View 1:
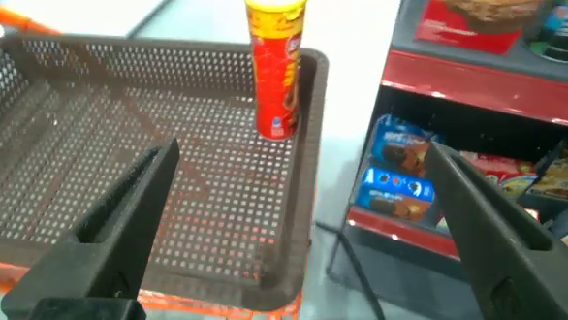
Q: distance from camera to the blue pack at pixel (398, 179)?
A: Depth: 63.6 centimetres.
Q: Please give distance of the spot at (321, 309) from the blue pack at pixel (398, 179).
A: Around 62.7 centimetres.
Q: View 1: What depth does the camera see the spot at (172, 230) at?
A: The camera is 38.9 centimetres from the spot at (172, 230).
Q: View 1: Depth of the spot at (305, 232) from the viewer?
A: I'd say 30.3 centimetres.
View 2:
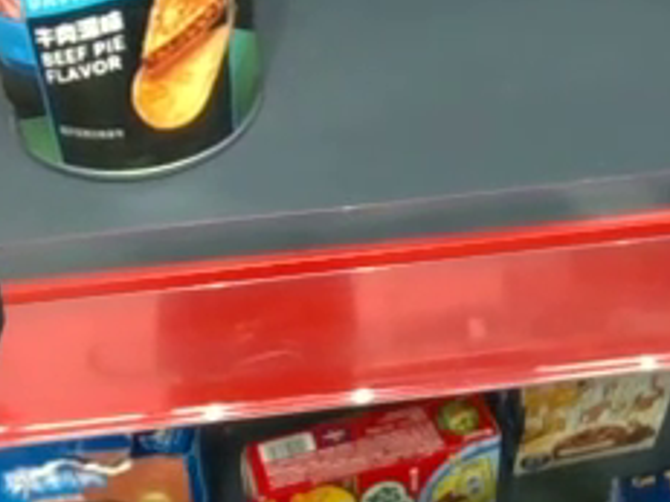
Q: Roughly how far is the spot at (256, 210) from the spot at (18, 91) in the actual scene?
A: Somewhere around 6.3 centimetres.
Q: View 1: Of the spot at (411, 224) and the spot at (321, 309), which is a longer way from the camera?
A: Looks like the spot at (321, 309).
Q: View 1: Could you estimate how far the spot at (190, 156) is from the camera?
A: Roughly 45.2 centimetres from the viewpoint.
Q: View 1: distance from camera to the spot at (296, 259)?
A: Maybe 29.0 centimetres.
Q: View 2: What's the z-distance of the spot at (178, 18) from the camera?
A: 21.5 centimetres, roughly.
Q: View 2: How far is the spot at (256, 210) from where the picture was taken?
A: 22.7 centimetres, roughly.
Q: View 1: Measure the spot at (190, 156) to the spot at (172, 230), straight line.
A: 11.2 centimetres
